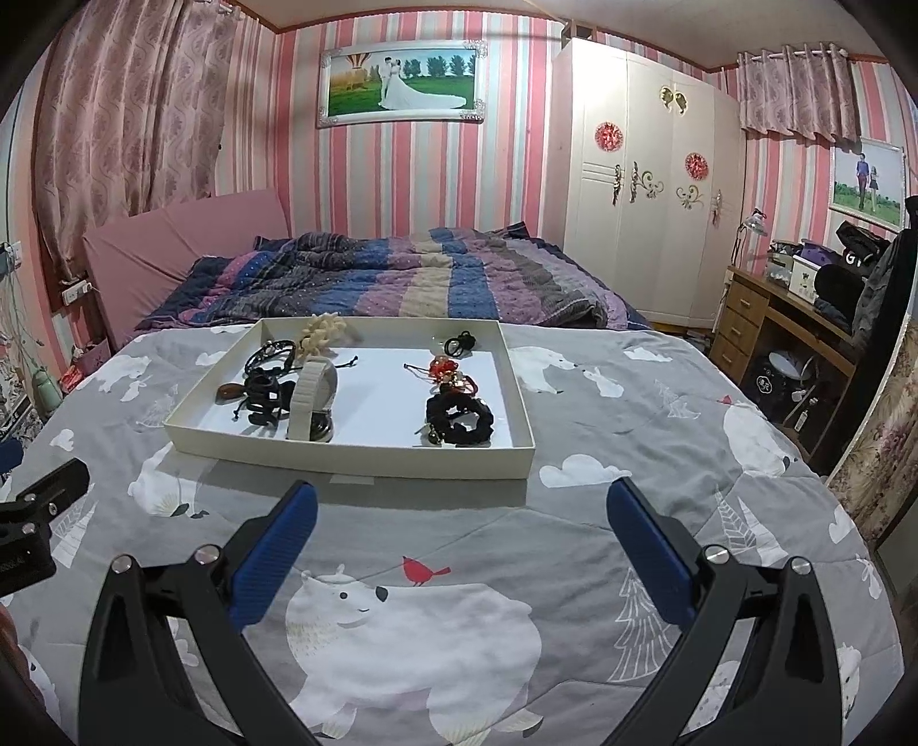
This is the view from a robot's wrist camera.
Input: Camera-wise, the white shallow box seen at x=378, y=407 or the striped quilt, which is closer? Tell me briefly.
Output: It's the white shallow box.
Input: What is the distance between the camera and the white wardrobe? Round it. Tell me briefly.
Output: Estimated at 187 centimetres.
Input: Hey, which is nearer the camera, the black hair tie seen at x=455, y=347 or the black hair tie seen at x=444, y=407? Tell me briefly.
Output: The black hair tie seen at x=444, y=407, by the look of it.
